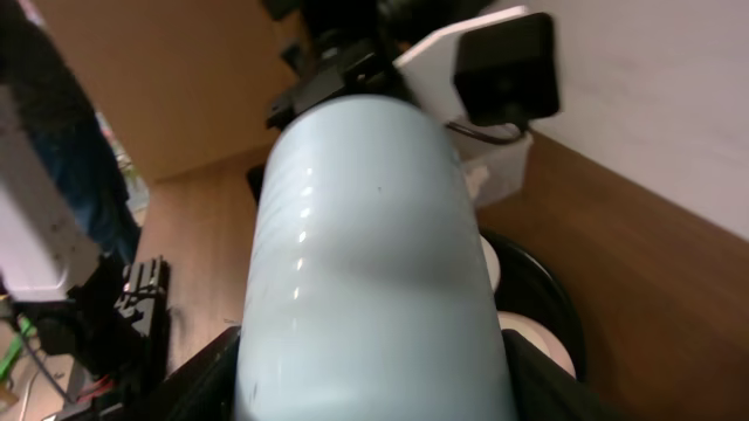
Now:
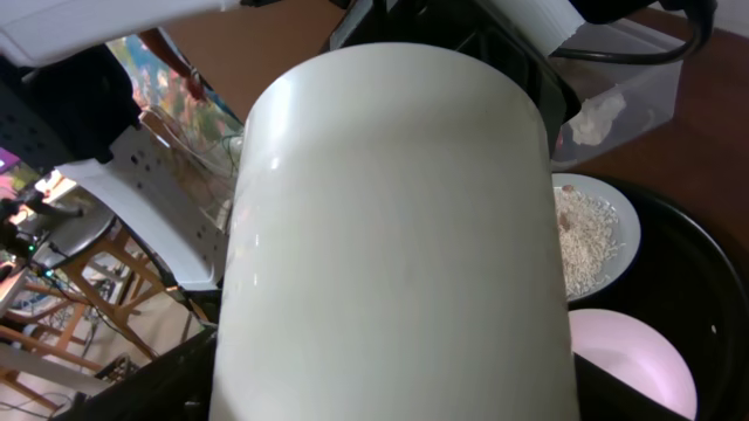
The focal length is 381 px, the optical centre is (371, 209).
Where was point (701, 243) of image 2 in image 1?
[544, 281]
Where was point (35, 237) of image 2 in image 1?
out of view
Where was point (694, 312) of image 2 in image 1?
hidden
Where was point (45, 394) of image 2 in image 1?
out of view
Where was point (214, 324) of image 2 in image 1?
[53, 349]
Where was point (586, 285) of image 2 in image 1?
hidden
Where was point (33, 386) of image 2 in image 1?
out of view
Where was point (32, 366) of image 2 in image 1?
out of view
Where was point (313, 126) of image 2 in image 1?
moved
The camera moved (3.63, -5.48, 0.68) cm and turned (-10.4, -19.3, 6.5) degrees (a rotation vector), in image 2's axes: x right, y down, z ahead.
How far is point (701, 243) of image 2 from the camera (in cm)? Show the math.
Match in image 1: (544, 281)
Lens distortion: small
Corrected for the turn = (544, 281) rotated by (10.4, 19.3, -6.5) degrees = (736, 187)
Shift in y = 187 - 243 = -56 px
Pixels from centre = 187 - 209 = -22 px
Depth = (focal length * move down - pixels from centre * move ahead) / shift = (381 * (-5.48) - (-22) * 0.68) / (-56) = (-2087.88 - (-14.96)) / (-56) = -2072.92 / (-56) = 37.0 cm
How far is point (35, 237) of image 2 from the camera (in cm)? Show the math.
Match in image 1: out of view, so can't triangulate
Depth ≈ 142.7 cm
